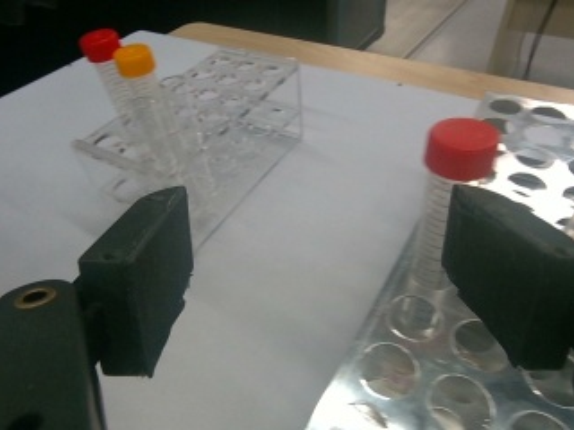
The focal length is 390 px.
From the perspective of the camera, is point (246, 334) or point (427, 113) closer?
point (246, 334)

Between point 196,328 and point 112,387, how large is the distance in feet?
0.172

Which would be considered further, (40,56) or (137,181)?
(40,56)

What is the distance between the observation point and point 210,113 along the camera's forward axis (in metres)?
0.265

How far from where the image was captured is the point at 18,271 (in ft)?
0.884

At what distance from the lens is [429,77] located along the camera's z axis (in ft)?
1.496

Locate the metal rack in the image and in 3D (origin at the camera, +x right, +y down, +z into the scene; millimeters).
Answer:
(447, 357), at (55, 49, 132)

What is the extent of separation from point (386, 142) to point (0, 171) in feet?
1.144

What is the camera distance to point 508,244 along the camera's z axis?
0.077 meters

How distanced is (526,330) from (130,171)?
0.687 ft

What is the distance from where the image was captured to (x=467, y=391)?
0.124 meters

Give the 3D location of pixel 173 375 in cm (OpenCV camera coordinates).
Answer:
(-6.1, 8.7, 21.0)

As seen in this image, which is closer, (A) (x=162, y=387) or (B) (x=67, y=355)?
(B) (x=67, y=355)

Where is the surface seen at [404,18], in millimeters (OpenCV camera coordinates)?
(699, -1168, 2299)

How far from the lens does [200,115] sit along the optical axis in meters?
0.262

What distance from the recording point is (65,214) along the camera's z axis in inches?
12.12

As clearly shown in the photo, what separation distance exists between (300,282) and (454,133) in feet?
0.495

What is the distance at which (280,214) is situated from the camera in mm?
289
